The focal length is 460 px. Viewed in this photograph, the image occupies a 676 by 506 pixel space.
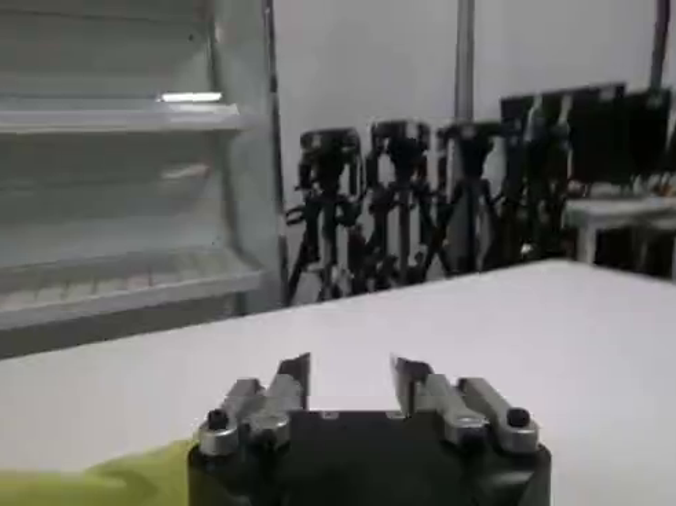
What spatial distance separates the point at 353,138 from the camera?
1.14 meters

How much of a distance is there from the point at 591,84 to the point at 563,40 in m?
0.28

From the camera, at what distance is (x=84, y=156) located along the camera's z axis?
116.9cm

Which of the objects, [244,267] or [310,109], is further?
[310,109]

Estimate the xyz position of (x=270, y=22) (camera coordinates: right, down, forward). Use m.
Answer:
(-0.131, -0.447, 0.879)

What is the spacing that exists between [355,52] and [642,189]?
1316mm

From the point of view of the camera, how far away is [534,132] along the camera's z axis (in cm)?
153.5

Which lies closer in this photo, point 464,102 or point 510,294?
point 510,294

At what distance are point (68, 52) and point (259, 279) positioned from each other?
0.79m

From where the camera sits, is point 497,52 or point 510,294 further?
point 497,52

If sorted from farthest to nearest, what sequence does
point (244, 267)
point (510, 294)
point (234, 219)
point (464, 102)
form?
point (464, 102) > point (234, 219) > point (244, 267) > point (510, 294)

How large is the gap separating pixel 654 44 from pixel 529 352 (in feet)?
8.84

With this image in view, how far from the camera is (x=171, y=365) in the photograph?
450 millimetres

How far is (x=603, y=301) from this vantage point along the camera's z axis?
0.59 m

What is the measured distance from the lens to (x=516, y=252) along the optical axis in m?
1.48

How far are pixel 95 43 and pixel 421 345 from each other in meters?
1.20

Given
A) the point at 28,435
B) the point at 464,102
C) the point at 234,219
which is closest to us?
the point at 28,435

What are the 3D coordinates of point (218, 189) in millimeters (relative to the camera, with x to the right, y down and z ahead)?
(-353, -188, 1332)

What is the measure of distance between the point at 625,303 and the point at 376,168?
81.3 cm

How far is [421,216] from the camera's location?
4.906 feet

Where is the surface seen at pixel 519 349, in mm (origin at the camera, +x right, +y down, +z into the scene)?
(182, 98, 458)

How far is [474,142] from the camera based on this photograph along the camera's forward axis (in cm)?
145.9

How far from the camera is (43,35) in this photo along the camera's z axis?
1128 millimetres
